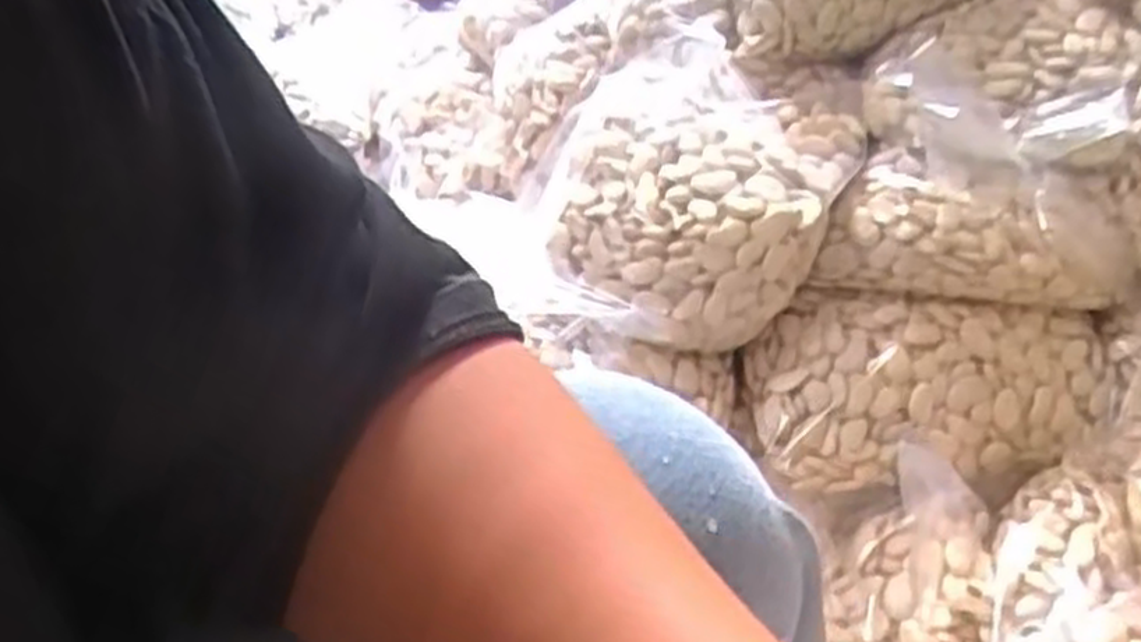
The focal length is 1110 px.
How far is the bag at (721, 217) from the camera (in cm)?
64.5
